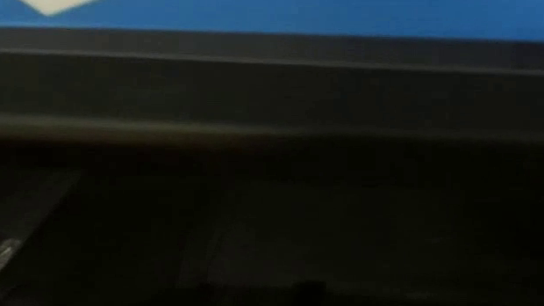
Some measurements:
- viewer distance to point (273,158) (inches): 5.0
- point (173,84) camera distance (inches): 5.3
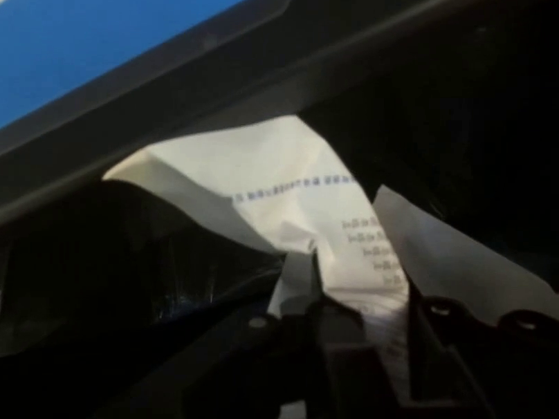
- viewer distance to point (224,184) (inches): 5.1
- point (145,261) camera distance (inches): 21.8
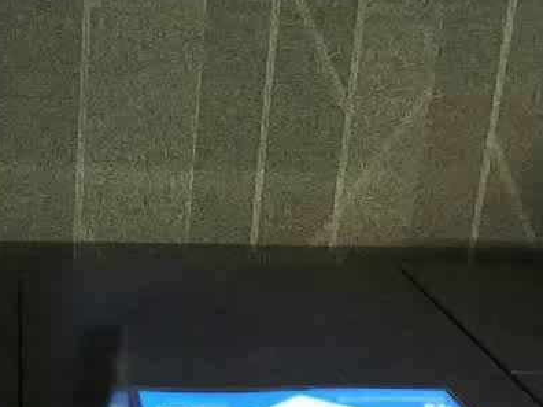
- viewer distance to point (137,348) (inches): 37.3
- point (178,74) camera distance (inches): 47.9
